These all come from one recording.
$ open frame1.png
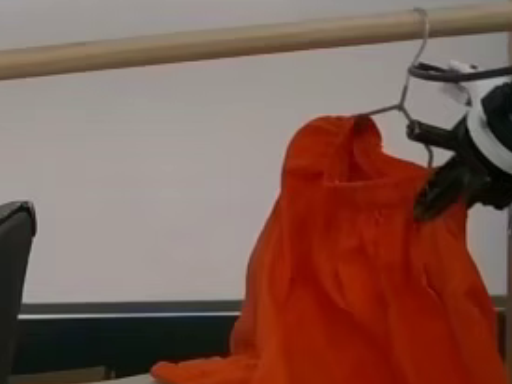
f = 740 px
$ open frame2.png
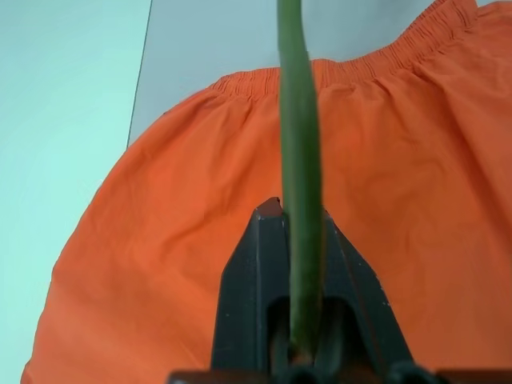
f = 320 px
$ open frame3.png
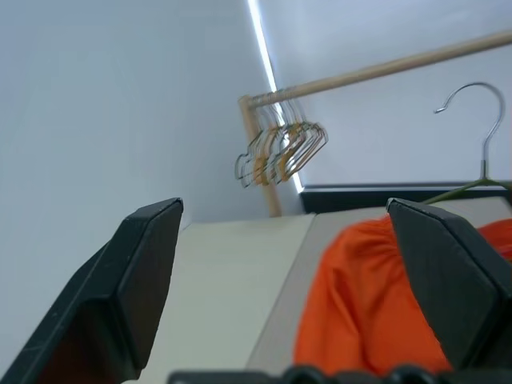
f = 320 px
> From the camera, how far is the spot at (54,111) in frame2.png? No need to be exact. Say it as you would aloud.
four hundred eight millimetres
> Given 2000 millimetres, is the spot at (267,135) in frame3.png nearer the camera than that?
yep
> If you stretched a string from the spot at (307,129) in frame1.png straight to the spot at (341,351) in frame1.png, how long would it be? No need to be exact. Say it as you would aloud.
one hundred eighty-seven millimetres
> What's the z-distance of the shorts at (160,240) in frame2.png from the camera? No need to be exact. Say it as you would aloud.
two hundred fifty-nine millimetres
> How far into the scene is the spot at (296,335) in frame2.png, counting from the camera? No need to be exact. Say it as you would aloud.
sixty-three millimetres
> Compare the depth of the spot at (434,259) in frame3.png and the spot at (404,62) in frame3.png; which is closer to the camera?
the spot at (434,259) in frame3.png
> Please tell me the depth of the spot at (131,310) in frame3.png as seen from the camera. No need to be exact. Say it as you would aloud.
sixty-six millimetres
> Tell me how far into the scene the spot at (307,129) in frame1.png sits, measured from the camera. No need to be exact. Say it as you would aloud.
six hundred thirty-five millimetres
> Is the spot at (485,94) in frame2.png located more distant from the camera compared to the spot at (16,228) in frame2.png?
nope
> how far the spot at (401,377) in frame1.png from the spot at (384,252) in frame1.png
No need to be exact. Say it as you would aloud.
ninety-nine millimetres
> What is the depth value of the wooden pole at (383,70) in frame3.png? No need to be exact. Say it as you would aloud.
six hundred seventy-four millimetres
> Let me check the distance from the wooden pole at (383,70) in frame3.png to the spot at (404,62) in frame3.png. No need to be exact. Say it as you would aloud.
forty-three millimetres
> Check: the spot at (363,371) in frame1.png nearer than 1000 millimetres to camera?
yep
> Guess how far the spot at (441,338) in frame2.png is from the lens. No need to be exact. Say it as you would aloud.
one hundred sixty-six millimetres
